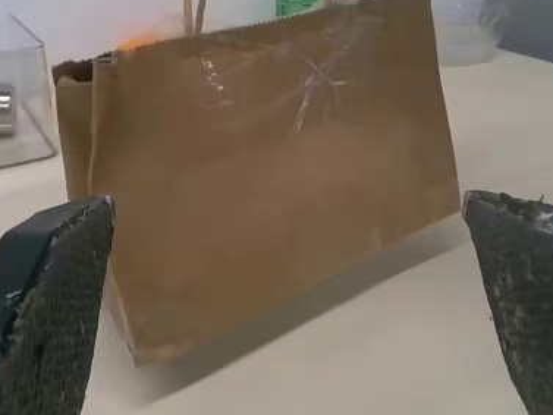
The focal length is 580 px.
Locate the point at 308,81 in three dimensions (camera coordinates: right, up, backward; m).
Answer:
(0.015, 0.059, -0.266)

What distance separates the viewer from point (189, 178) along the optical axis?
0.24 meters

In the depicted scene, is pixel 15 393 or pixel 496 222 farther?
pixel 496 222

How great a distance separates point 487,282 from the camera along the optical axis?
100mm

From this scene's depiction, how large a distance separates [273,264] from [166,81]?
9.6 cm

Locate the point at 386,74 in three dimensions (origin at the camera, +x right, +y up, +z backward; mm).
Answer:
(56, 68, -293)

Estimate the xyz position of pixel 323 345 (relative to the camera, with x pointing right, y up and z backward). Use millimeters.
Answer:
(23, -68, -292)

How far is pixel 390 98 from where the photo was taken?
0.30 meters

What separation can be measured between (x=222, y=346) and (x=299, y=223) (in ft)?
0.24

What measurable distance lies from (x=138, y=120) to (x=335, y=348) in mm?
148

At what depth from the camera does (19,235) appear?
77 millimetres

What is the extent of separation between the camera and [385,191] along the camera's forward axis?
0.30m

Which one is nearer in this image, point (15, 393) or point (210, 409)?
point (15, 393)

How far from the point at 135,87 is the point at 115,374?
135mm

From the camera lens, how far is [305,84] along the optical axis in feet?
0.87

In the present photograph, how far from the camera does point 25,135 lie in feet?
1.66

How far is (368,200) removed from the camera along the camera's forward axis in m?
0.29

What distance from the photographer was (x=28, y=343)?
0.213 feet

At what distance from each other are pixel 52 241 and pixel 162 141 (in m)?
0.16

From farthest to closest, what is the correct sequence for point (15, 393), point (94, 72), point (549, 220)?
point (94, 72) → point (549, 220) → point (15, 393)

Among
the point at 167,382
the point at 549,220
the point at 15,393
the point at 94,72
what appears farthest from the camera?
the point at 167,382

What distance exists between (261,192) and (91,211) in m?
0.17

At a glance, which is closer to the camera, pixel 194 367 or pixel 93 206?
pixel 93 206
